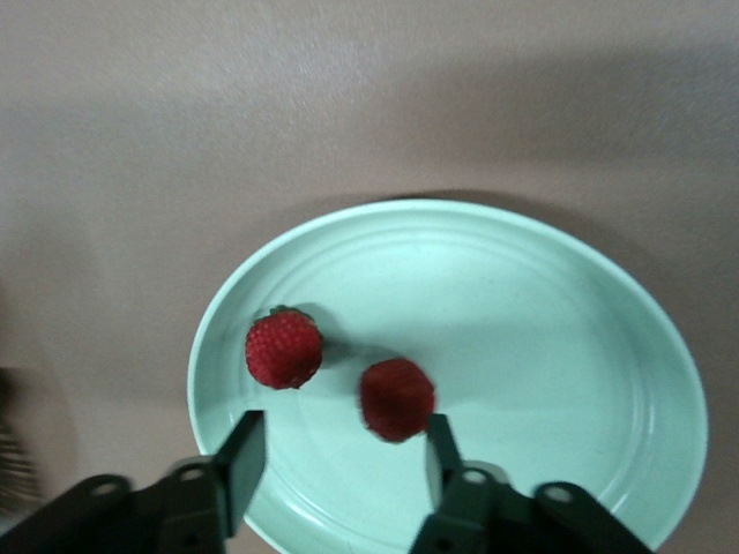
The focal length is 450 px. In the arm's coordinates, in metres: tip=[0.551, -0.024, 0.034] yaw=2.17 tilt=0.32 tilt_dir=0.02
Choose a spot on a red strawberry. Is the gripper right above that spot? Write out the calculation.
Red strawberry: pixel (396, 391)
Where the gripper would land: (354, 421)
Offset right in the picture: about 0.017 m
Offset up in the picture: about 0.015 m
Picture right, in the arm's axes = (cos(yaw), sin(yaw)) = (cos(2.17), sin(2.17)) = (-0.564, 0.826)
Picture up, in the arm's axes = (-sin(yaw), cos(yaw)) = (-0.826, -0.564)
Move = offset right * picture right + offset up * picture up = 0.017 * (-0.564, 0.826) + 0.015 * (-0.826, -0.564) = (-0.022, 0.006) m
New position = tip + move = (0.551, -0.024) + (-0.022, 0.006) = (0.529, -0.018) m
Length of the move = sqrt((-0.022)^2 + 0.006^2) = 0.023 m
Lined up (within 0.02 m)? 0.023 >= 0.02, so no
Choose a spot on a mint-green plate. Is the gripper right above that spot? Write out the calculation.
Mint-green plate: pixel (562, 372)
Where the gripper would land: (354, 421)
Offset right in the picture: about 0.081 m
Offset up in the picture: about 0.020 m
Picture right, in the arm's axes = (cos(yaw), sin(yaw)) = (cos(2.17), sin(2.17)) = (-0.564, 0.826)
Picture up, in the arm's axes = (-sin(yaw), cos(yaw)) = (-0.826, -0.564)
Move = offset right * picture right + offset up * picture up = 0.081 * (-0.564, 0.826) + 0.020 * (-0.826, -0.564) = (-0.062, 0.056) m
New position = tip + move = (0.551, -0.024) + (-0.062, 0.056) = (0.489, 0.032) m
Length of the move = sqrt((-0.062)^2 + 0.056^2) = 0.084 m
Lined up (within 0.02 m)? 0.084 >= 0.02, so no
